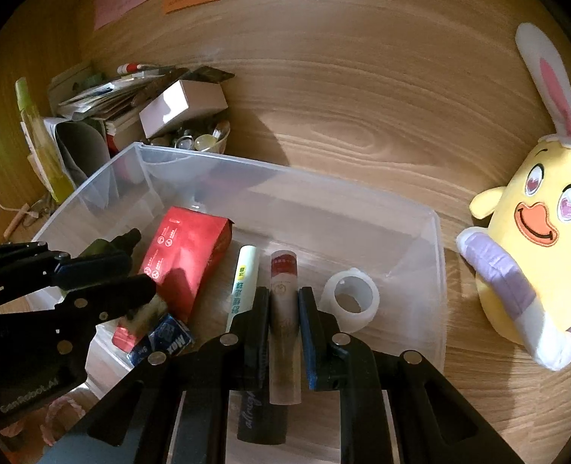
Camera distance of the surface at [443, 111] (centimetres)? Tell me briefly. The surface at [443, 111] appears at a camera distance of 15.5 cm.
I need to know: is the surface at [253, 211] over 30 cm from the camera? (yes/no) no
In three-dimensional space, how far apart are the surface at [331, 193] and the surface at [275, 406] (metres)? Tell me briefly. The surface at [331, 193] and the surface at [275, 406] are 0.126 m apart.
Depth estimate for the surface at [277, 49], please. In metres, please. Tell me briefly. Looking through the camera, the surface at [277, 49] is about 0.173 m away.
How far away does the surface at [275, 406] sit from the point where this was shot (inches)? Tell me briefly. Looking through the camera, the surface at [275, 406] is about 3.6 in away.
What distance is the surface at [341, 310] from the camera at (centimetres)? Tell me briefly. The surface at [341, 310] sits 13.5 cm from the camera.
